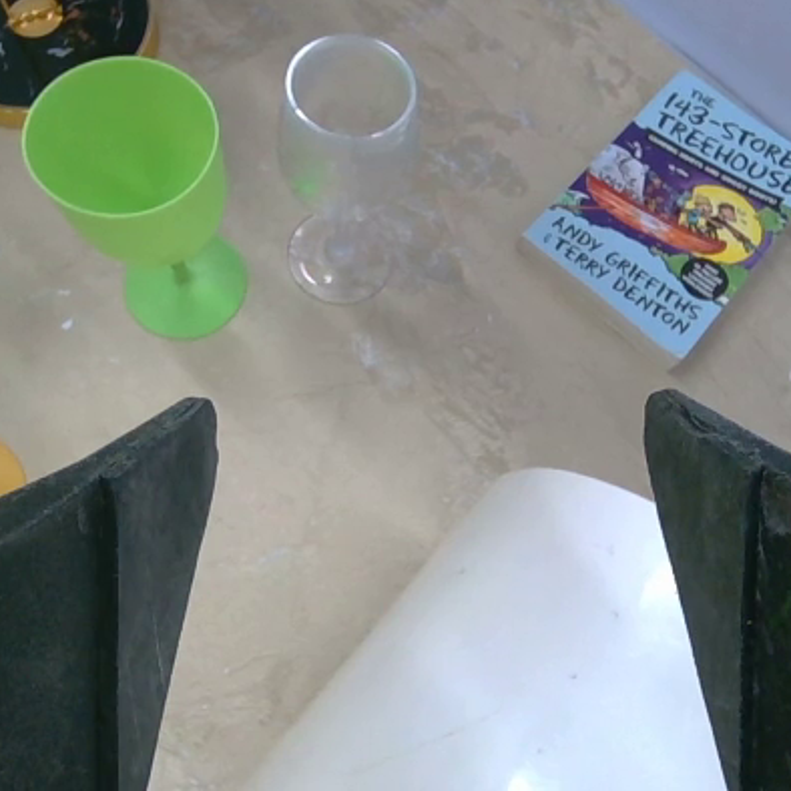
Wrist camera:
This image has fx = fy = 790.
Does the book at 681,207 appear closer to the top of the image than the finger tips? Yes.
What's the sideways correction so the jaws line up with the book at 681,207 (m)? My estimate is 0.174 m to the right.
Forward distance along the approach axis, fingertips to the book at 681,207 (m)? 0.315 m more.
